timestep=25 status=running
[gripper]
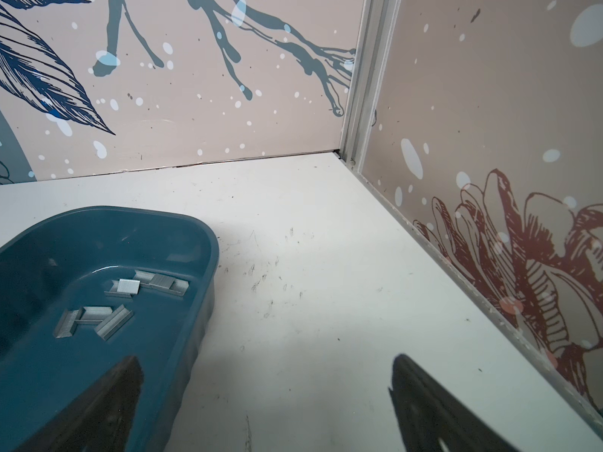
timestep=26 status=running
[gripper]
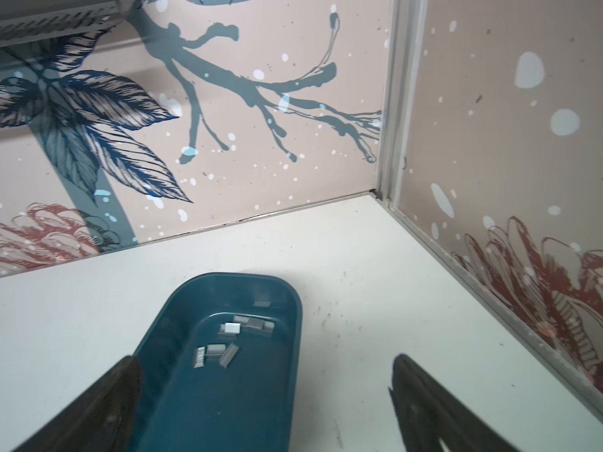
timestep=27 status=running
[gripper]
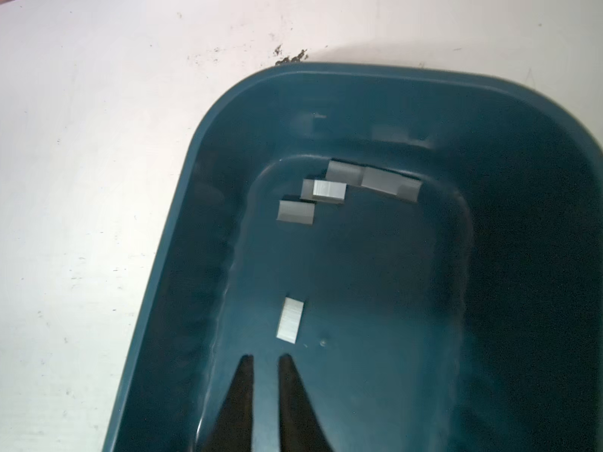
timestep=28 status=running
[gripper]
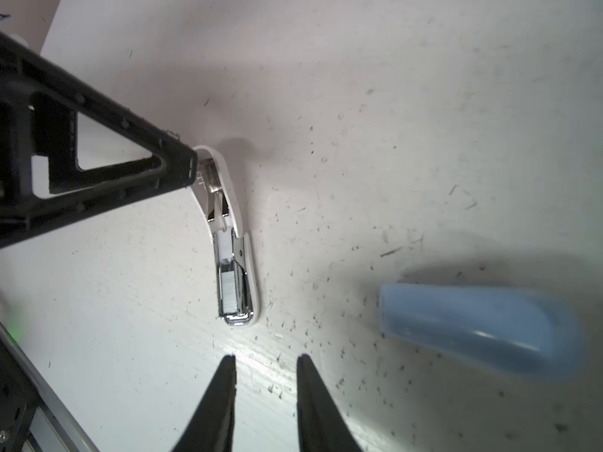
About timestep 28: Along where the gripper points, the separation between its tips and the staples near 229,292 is 0.06 m.
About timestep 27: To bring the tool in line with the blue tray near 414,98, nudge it right.
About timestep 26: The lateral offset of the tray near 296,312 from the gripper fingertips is 0.04 m to the right.
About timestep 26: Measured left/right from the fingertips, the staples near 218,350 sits 0.06 m to the left.
